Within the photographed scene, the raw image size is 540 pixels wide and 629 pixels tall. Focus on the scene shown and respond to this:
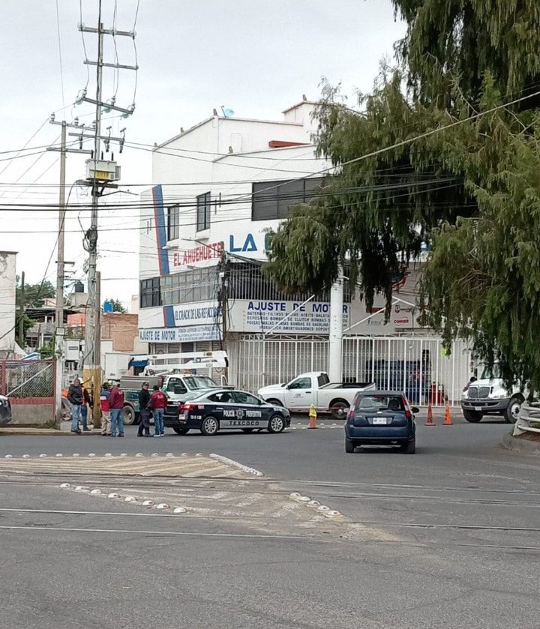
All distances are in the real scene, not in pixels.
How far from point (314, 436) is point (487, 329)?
10.8 meters

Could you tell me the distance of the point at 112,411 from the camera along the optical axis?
28.8 metres

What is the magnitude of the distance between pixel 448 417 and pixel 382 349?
877 cm

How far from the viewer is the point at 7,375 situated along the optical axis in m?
32.0

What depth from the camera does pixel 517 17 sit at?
65.9 feet

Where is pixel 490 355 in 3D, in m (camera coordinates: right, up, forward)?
(5.31, -0.99, 23.36)

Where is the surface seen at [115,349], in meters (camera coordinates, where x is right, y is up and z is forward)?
(-11.91, -2.72, 75.06)

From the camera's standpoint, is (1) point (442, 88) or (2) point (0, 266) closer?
(1) point (442, 88)

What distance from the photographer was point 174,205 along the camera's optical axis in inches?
1238

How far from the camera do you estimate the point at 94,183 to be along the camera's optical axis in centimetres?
3359

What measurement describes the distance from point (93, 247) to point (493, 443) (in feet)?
48.9

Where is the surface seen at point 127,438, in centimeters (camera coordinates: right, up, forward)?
(-412, -361, 2812)

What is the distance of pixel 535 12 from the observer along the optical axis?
65.4ft

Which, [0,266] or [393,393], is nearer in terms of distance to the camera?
[393,393]

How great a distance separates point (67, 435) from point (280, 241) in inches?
418

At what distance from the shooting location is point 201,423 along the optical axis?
29.5 meters

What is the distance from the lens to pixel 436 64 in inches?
858

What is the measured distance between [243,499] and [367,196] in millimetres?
10689

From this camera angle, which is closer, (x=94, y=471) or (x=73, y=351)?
(x=94, y=471)

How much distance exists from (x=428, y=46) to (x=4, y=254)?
156ft

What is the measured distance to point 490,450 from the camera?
2356 centimetres

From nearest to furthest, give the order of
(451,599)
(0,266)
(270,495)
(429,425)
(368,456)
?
(451,599), (270,495), (368,456), (429,425), (0,266)

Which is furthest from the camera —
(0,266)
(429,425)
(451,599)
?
(0,266)
